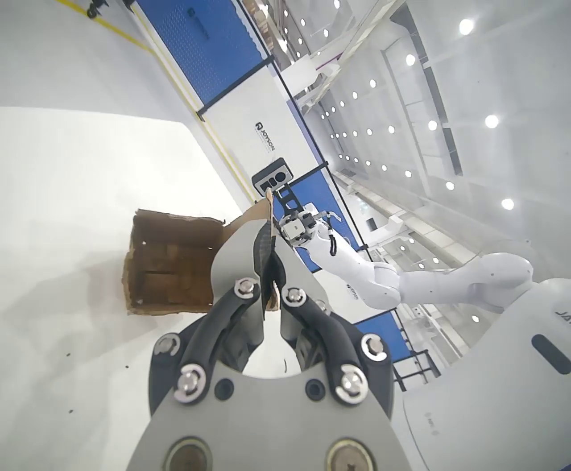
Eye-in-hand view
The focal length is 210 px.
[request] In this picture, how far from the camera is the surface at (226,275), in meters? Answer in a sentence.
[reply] In camera coordinates, the surface at (226,275) has a depth of 0.103 m.
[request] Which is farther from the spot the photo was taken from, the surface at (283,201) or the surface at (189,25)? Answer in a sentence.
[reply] Of the two, the surface at (283,201) and the surface at (189,25), the farther is the surface at (189,25).
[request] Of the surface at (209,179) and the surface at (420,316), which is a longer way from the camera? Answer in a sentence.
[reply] Of the surface at (209,179) and the surface at (420,316), the one farther from the camera is the surface at (420,316).
